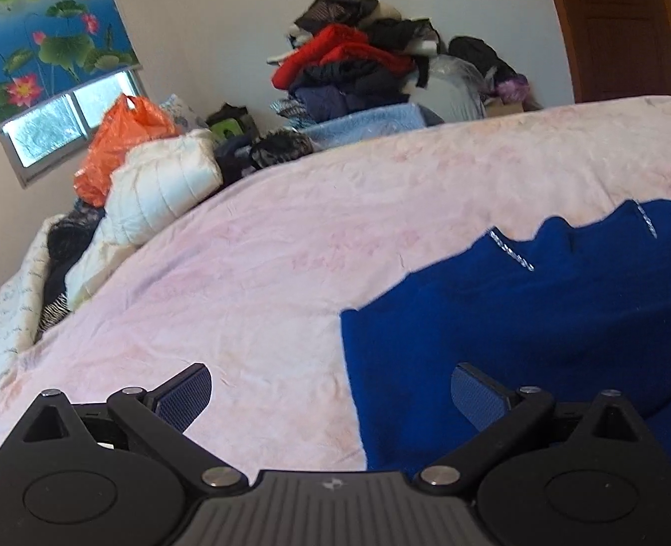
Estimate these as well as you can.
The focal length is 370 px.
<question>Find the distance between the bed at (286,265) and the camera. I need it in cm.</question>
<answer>40.0cm</answer>
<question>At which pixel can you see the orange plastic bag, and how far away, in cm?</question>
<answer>(122,145), 87.6cm</answer>
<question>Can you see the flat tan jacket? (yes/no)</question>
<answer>No</answer>
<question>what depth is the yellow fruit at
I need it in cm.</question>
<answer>The camera can't see the yellow fruit from here.</answer>
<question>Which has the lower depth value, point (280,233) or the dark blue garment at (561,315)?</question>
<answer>The dark blue garment at (561,315)</answer>
